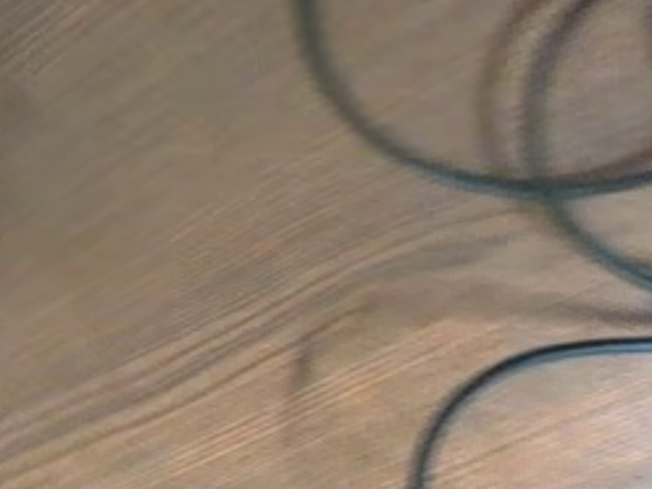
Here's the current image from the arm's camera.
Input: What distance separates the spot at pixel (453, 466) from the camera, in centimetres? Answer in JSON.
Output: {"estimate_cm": 36.3}
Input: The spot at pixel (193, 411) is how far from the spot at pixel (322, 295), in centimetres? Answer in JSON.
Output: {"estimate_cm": 7.9}
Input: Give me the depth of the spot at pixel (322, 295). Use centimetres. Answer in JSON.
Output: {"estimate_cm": 37.2}
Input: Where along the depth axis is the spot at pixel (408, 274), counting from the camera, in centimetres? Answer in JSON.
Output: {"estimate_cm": 36.6}
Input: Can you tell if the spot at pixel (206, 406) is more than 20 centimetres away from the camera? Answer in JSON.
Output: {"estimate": true}
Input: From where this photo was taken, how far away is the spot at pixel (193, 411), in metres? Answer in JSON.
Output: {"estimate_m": 0.382}
